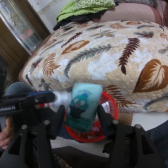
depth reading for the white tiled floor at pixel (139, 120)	37.7 centimeters
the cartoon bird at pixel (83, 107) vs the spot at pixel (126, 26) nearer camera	the cartoon bird at pixel (83, 107)
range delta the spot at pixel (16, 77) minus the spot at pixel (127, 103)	53.2 centimeters
